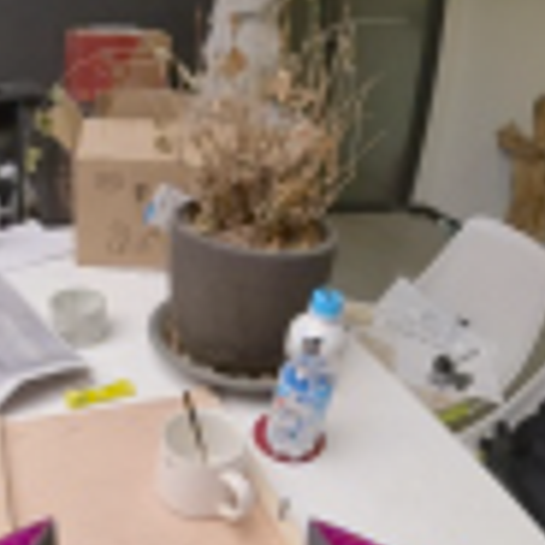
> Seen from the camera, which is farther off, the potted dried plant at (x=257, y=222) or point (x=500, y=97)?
point (x=500, y=97)
